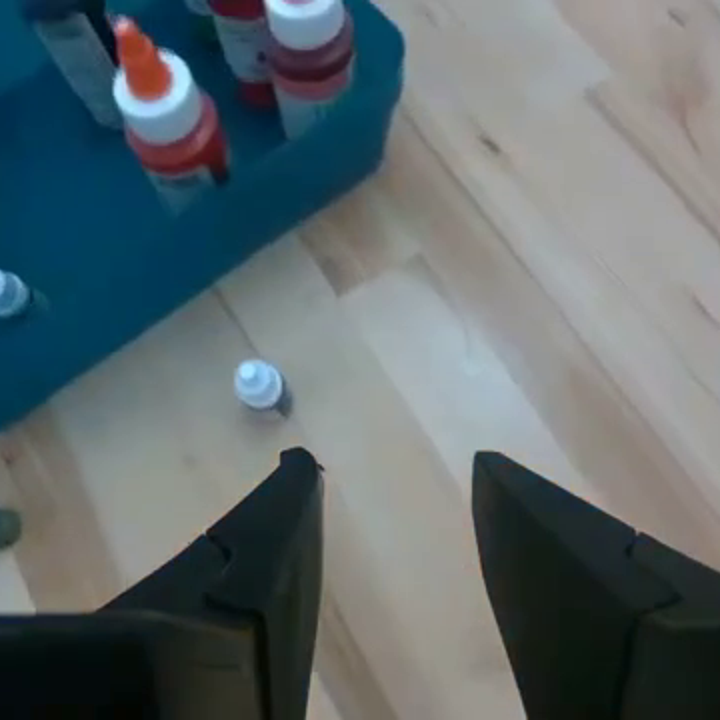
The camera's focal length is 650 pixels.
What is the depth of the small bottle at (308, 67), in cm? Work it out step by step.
Physical span ≈ 3.1 cm
Opposite edges: (271, 69), (353, 66)
Span in the image = sqrt((353 - 271)^2 + (69 - 66)^2) = 82 px
Depth = focal length * physical span / span in the image = 650 * 3.1 / 82 = 24.6 cm
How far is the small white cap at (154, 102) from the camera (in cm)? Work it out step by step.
Physical span ≈ 2.6 cm
Opposite edges: (125, 117), (195, 82)
Span in the image = sqrt((195 - 125)^2 + (117 - 82)^2) = 78 px
Depth = focal length * physical span / span in the image = 650 * 2.6 / 78 = 21.7 cm
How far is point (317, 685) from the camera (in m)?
0.249
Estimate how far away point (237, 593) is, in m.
0.062
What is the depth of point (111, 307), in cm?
25.9
